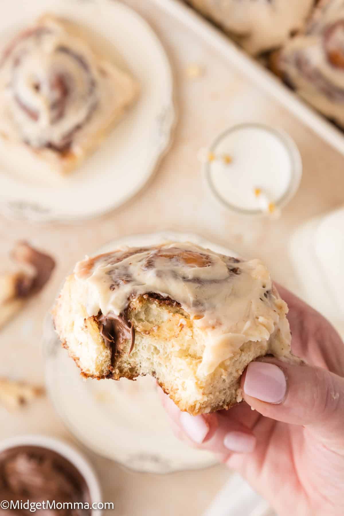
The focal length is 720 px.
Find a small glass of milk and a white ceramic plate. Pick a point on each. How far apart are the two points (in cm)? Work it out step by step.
Small glass of milk: at (253, 168), depth ~ 52.1 cm
White ceramic plate: at (120, 401), depth ~ 52.2 cm
Difference across the image ~ 19.4 cm
Depth difference = 52.2 - 52.1 = 0.1 cm
Distance = sqrt(difference across the image**2 + depth difference**2) = sqrt(19.4**2 + 0.1**2) = 19.4 cm
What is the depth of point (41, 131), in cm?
52.2
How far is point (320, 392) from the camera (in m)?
0.353
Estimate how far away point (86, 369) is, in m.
0.360
